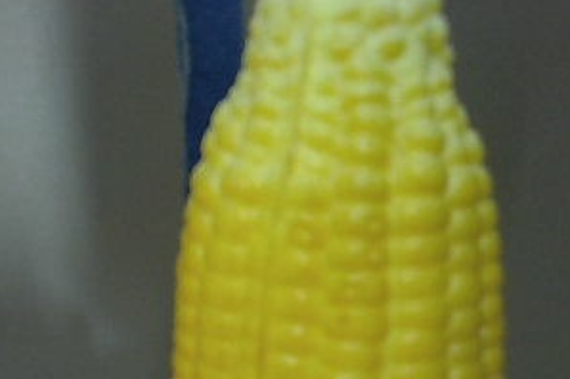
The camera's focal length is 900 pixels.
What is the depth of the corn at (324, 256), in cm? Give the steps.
True size ~ 4.1 cm
Opposite edges: (180, 256), (500, 256)
Size in pixels = 500 - 180 = 320 px
Distance from the camera = focal length * true size / size in pixels = 900 * 4.1 / 320 = 11.5 cm
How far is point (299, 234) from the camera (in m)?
0.107
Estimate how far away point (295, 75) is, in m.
0.108
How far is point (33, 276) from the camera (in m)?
0.156
